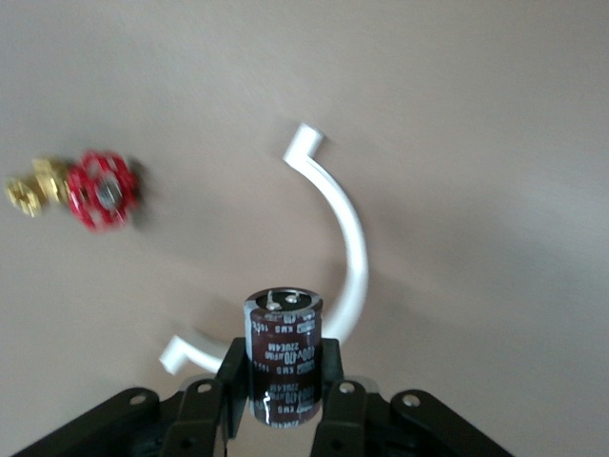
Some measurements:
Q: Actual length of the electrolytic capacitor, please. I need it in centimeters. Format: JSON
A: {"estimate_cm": 5.2}
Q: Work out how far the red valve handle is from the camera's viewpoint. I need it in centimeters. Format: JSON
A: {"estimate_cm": 22.5}
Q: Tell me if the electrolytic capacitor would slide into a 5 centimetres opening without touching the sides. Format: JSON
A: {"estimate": true}
